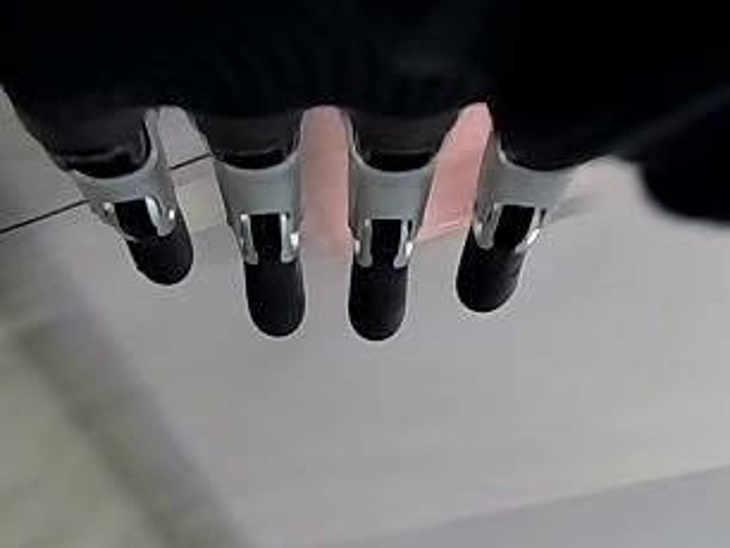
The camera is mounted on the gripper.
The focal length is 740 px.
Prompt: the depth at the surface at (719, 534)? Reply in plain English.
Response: The surface at (719, 534) sits about 1.21 m away.

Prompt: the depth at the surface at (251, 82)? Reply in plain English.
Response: The surface at (251, 82) sits about 0.07 m away.

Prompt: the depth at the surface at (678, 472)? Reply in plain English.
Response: The surface at (678, 472) sits about 1.36 m away.

